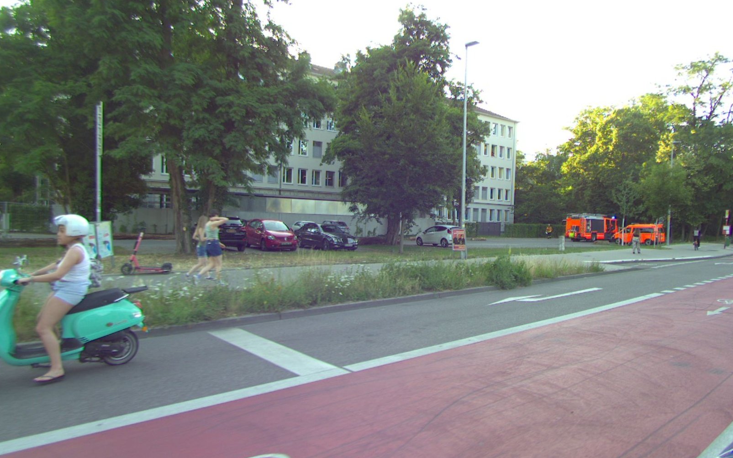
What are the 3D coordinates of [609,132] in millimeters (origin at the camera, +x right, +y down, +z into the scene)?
(34538, -13154, 64572)

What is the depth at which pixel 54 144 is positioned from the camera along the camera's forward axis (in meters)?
18.4

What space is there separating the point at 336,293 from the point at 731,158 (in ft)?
189

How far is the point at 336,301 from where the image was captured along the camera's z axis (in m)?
8.98

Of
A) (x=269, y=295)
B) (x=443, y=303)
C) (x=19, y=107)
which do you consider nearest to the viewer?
(x=269, y=295)

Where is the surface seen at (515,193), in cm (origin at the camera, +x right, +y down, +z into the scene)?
(2396, -544, 7274)

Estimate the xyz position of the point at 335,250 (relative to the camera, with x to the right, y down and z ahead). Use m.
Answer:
(-1.48, 0.98, 21.74)

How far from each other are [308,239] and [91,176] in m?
10.9

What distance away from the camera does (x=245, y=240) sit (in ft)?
69.0

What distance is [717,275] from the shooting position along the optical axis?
1531cm

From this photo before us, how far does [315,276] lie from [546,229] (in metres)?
58.6

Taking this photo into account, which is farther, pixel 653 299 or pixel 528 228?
pixel 528 228

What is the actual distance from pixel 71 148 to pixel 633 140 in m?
64.3

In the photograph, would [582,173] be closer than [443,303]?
No

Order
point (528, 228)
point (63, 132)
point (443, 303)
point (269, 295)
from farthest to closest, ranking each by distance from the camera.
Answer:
point (528, 228) → point (63, 132) → point (443, 303) → point (269, 295)

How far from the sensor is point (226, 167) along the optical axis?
690 inches

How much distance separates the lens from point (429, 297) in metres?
10.3

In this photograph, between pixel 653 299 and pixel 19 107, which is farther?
pixel 19 107

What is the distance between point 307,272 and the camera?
29.4 feet

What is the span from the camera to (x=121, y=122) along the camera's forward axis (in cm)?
1495

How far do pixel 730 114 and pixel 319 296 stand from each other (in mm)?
59151

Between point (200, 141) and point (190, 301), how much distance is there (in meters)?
9.92

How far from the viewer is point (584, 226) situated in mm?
51344
